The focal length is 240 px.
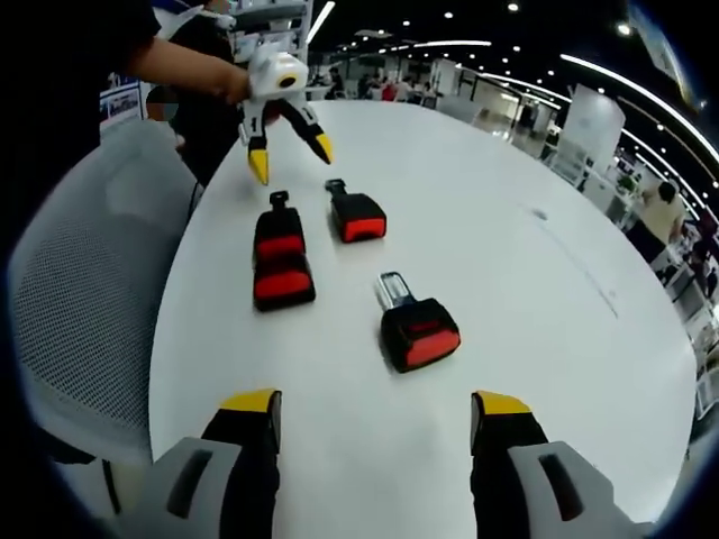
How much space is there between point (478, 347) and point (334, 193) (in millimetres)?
267

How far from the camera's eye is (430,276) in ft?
0.77

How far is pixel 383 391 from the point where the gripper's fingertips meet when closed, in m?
0.04

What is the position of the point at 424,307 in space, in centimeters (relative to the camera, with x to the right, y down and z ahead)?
(4.3, 2.0, 17.6)

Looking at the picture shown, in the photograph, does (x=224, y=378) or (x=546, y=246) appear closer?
(x=224, y=378)

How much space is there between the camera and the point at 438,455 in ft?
0.41

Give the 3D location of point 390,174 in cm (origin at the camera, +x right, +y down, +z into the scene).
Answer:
(4.1, -18.8, 39.5)

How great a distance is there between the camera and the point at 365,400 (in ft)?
0.50

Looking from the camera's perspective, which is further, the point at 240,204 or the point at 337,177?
the point at 337,177

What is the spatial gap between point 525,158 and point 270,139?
0.96 metres

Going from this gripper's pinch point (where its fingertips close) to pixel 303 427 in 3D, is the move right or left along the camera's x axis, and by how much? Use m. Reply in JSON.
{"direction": "left", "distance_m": 0.047}

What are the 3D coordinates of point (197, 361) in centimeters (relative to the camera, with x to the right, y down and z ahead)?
(-14.1, 6.7, 15.3)

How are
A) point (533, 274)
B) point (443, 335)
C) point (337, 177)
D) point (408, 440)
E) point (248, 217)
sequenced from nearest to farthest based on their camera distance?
point (408, 440), point (443, 335), point (533, 274), point (248, 217), point (337, 177)

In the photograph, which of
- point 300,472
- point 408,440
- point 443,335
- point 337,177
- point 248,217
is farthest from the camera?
point 337,177

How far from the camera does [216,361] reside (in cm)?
15.6

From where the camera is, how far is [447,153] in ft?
1.79

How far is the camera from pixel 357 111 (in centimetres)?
91.4

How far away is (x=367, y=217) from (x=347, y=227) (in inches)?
0.95

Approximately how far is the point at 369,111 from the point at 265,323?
44.59 inches

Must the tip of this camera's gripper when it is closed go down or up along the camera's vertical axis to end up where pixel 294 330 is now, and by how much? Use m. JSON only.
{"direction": "up", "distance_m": 0.021}

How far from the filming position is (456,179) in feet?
1.39

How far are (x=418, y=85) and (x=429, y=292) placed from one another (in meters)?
6.09

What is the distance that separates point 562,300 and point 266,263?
1.109ft

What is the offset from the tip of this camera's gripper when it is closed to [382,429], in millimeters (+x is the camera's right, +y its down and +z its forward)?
(6, 39, 13)

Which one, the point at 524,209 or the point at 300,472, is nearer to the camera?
the point at 300,472

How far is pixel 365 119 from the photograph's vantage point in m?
0.77

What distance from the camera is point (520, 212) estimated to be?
14.45 inches
